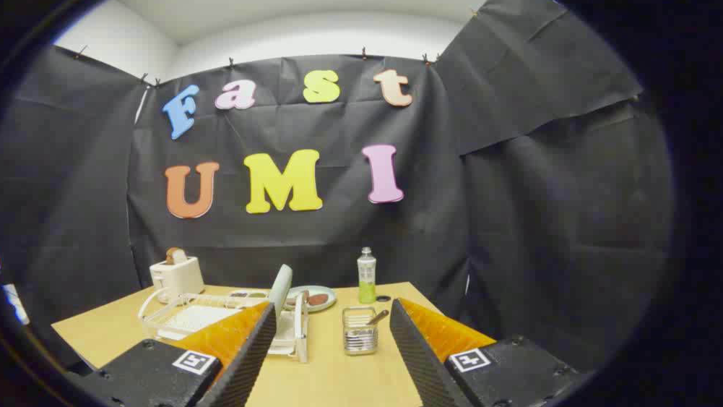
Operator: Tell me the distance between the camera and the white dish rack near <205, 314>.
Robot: 50 centimetres.
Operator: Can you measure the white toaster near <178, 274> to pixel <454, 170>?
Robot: 127 centimetres.
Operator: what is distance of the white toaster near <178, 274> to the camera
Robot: 55 centimetres.
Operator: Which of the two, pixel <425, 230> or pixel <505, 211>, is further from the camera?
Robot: Pixel <425, 230>.
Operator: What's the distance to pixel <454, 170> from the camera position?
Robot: 108 centimetres.
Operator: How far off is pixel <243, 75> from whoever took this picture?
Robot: 98 centimetres.
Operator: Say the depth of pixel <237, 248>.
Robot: 90 centimetres.
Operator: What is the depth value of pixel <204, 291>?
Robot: 71 centimetres.
